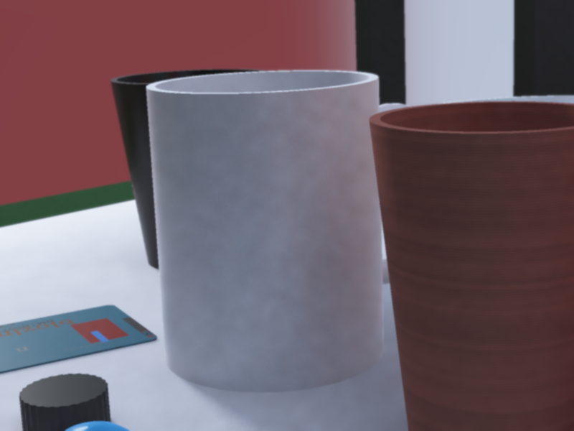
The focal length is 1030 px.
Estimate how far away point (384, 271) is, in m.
0.392
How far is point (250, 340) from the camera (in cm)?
34.1
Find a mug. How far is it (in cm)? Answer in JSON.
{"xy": [268, 227], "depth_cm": 33.2}
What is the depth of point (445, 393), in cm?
27.3
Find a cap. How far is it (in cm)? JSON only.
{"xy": [64, 402], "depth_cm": 31.2}
